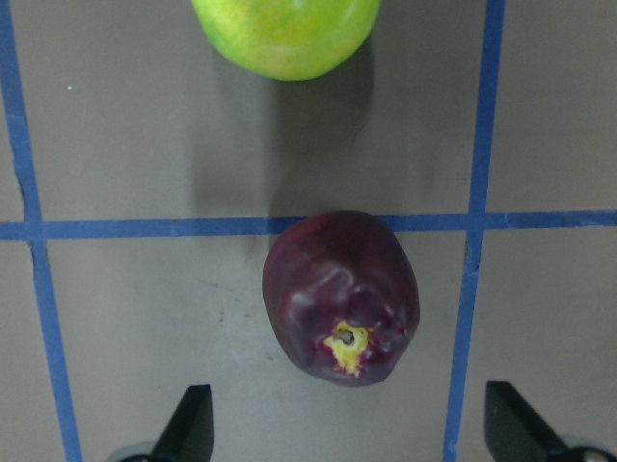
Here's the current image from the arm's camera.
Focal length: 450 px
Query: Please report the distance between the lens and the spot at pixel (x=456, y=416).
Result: around 28.0 centimeters
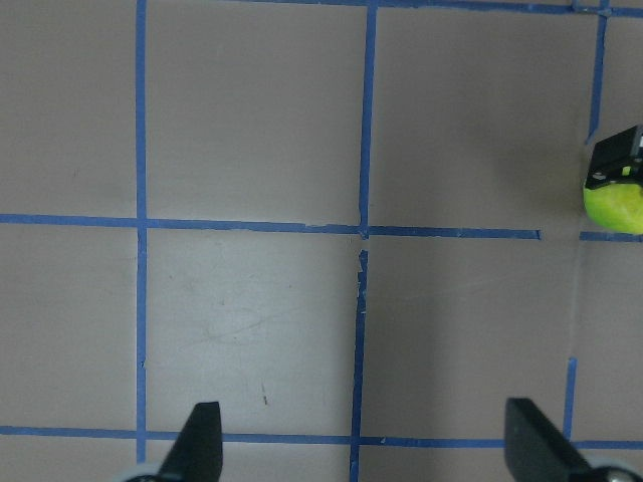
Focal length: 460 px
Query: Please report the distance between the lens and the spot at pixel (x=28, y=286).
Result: around 50.8 centimeters
